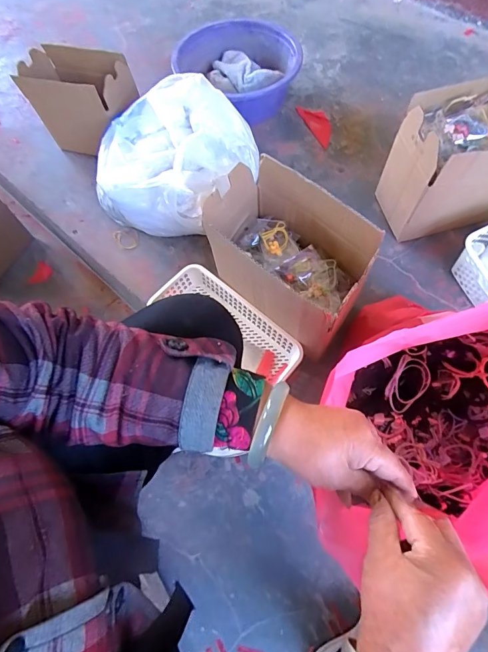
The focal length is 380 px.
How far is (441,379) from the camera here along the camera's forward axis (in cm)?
52.2

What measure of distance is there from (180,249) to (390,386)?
1.573 feet

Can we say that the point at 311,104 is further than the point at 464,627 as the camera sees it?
Yes

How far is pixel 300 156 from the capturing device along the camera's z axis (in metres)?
0.830

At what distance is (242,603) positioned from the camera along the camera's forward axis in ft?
2.303

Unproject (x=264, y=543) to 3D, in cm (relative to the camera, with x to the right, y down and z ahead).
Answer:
(4.1, 39.6, 72.8)

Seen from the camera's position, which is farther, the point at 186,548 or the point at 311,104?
the point at 311,104

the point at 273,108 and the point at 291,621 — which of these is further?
the point at 273,108

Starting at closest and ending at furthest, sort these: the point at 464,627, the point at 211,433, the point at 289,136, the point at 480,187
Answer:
the point at 464,627 < the point at 211,433 < the point at 480,187 < the point at 289,136

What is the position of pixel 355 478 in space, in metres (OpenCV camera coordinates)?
(0.090, 0.119, 0.308)

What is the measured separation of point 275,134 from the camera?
844mm

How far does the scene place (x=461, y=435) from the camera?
543mm

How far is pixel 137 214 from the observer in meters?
0.693

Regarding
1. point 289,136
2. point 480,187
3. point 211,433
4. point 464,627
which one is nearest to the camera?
point 464,627

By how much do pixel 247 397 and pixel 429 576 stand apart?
163mm

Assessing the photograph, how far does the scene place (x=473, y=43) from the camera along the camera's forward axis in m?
0.938

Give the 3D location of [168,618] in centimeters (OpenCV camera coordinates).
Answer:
(-6.6, 25.8, 36.2)

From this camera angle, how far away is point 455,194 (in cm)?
60.0

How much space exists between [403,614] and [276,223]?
1.696 ft

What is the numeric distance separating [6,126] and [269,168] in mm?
839

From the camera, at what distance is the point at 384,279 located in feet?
2.307

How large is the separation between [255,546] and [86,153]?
0.935 m

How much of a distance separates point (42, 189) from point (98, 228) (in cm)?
20.3
